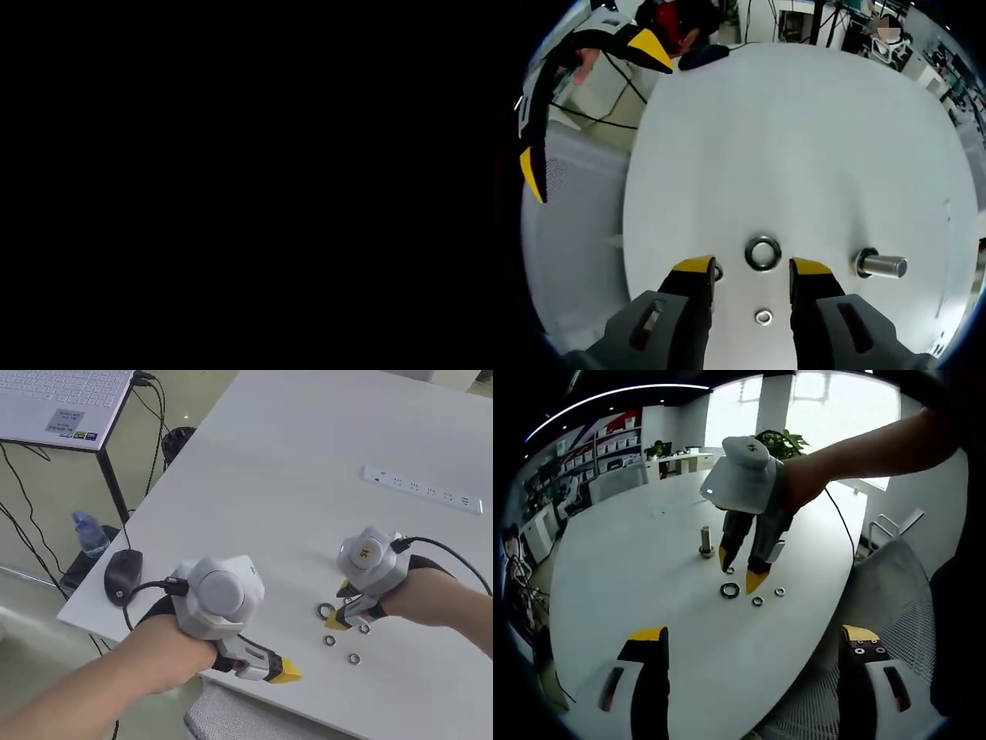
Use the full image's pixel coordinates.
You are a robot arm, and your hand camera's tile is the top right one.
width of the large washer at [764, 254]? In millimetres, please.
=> 35 millimetres
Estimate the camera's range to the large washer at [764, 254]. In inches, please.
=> 5.8 inches
